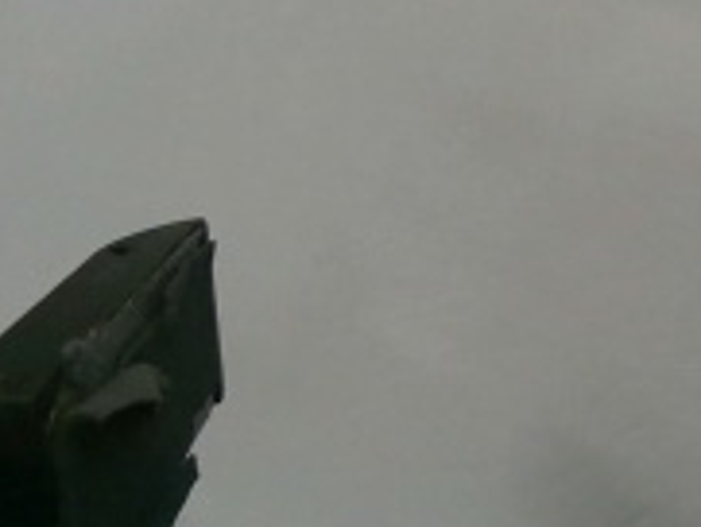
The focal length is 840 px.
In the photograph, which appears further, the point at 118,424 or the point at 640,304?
the point at 640,304

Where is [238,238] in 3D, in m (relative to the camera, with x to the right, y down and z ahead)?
(-0.023, -0.006, 0.186)

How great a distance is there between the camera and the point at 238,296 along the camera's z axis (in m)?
0.178

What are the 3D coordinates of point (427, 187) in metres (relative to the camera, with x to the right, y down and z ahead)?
(0.017, -0.017, 0.183)

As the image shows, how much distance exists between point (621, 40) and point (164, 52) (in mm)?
116

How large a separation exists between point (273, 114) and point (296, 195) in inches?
1.04

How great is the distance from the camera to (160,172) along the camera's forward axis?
0.201m

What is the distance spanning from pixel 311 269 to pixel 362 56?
0.205ft

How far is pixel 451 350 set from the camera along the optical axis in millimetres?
161

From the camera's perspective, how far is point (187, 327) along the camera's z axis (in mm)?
91

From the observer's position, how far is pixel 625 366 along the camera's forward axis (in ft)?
0.500

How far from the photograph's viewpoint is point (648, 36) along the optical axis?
0.195m

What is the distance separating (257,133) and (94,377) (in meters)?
0.134

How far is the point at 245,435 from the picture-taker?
16.1 centimetres

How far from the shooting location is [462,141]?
0.189m

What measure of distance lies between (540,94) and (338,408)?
8.7 cm

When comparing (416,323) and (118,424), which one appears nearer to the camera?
(118,424)

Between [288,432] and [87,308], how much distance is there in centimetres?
8.5

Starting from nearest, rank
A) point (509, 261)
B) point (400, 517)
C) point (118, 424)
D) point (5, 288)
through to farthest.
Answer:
point (118, 424) < point (400, 517) < point (509, 261) < point (5, 288)

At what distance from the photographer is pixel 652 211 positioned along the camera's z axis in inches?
6.64

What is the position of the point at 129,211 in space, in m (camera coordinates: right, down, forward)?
(-0.048, -0.012, 0.196)

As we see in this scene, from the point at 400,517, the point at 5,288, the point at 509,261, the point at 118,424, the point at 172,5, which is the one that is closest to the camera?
the point at 118,424

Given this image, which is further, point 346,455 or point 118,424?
point 346,455
